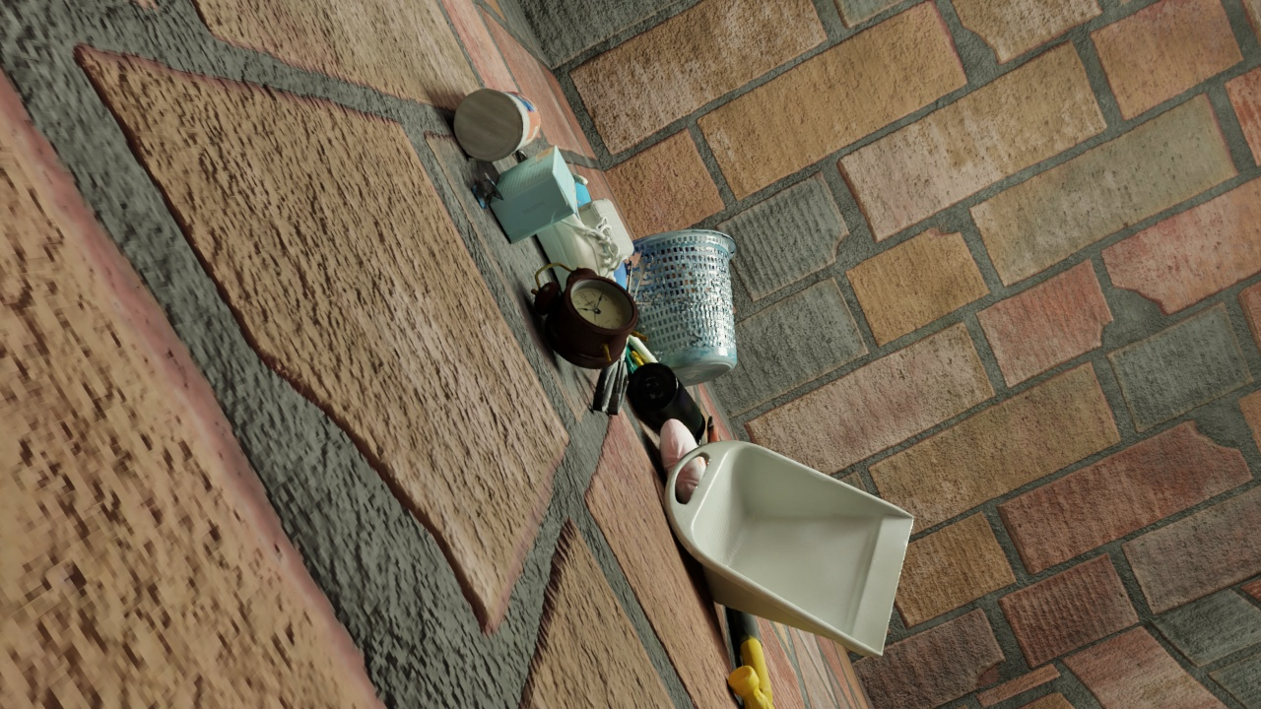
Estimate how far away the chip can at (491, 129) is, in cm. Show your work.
Edge pixels: (453, 124), (540, 124)
Physical size across the view ≈ 9.7 cm
Size in pixels = 540 − 453 = 87 px
Focal length ≈ 900 px
Depth = focal length × physical size / size in pixels = 900 × 9.7 / 87 = 100.3 cm
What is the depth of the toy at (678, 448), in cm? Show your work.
Edge pixels: (665, 421), (695, 489)
Physical size across the view ≈ 9.8 cm
Size in pixels = √((695 − 665)² + (489 − 421)²) = 74 px
Depth = focal length × physical size / size in pixels = 900 × 9.8 / 74 = 119.2 cm
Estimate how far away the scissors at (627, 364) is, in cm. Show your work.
Edge pixels: (631, 259), (601, 412)
Physical size across the view ≈ 16.5 cm
Size in pixels = √((631 − 601)² + (412 − 259)²) = 156 px
Depth = focal length × physical size / size in pixels = 900 × 16.5 / 156 = 95.2 cm
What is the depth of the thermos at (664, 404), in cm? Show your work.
Edge pixels: (638, 367), (697, 443)
Physical size across the view ≈ 13.8 cm
Size in pixels = √((697 − 638)² + (443 − 367)²) = 96 px
Depth = focal length × physical size / size in pixels = 900 × 13.8 / 96 = 129.4 cm
